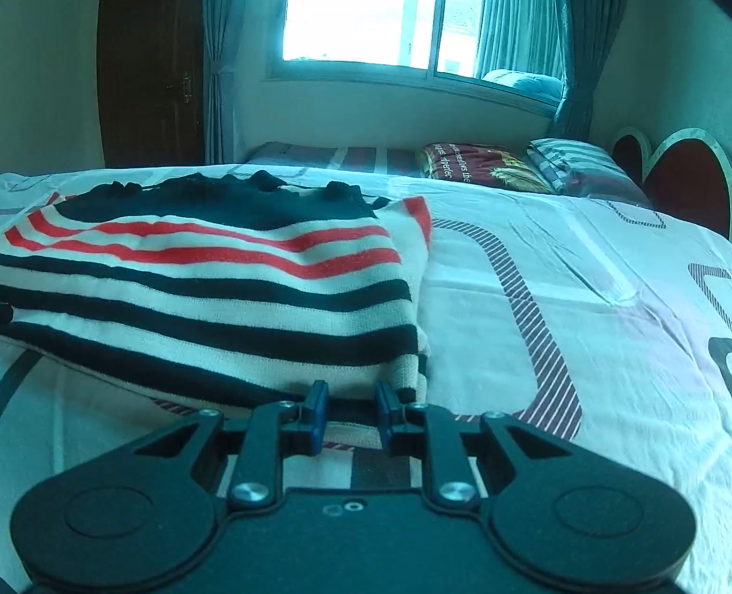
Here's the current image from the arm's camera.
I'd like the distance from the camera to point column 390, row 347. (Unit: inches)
7 inches.
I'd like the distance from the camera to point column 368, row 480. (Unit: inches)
5 inches.
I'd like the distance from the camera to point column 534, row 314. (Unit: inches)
9 inches.
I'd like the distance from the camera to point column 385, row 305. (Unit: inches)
8 inches.
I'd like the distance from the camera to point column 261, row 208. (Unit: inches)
12 inches.
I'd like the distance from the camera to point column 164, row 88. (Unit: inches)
58 inches.
